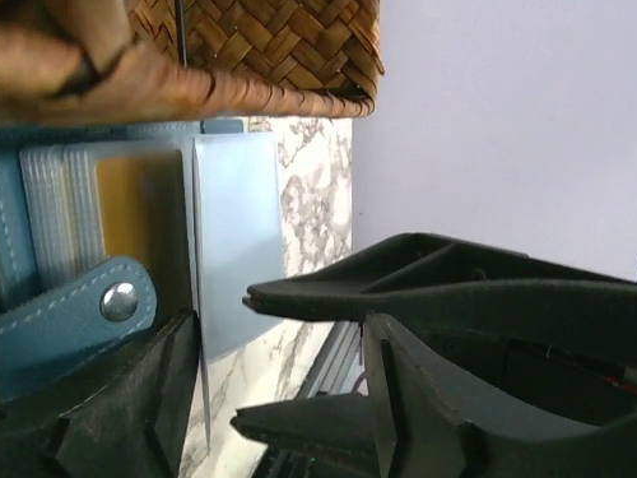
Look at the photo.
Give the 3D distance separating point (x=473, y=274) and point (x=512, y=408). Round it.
roughly 4 inches

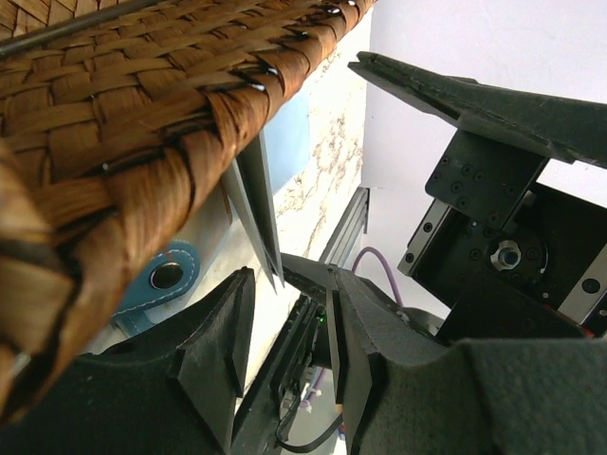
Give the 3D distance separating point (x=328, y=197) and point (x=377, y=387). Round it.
roughly 14 inches

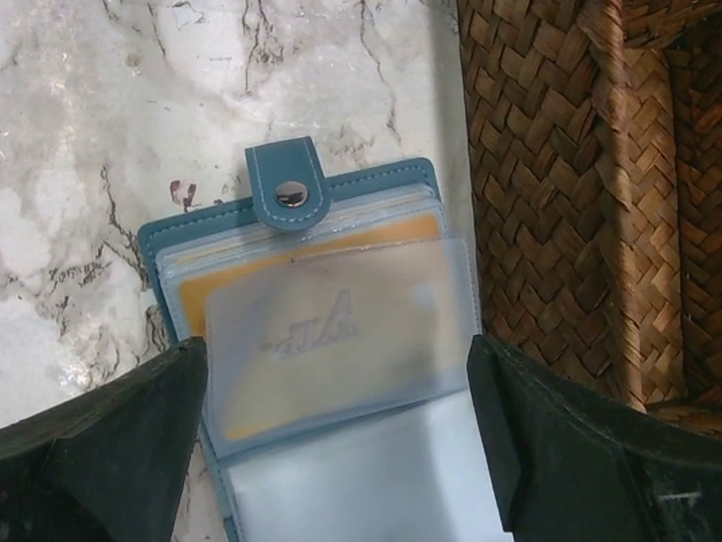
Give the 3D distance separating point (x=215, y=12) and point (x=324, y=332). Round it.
roughly 4 inches

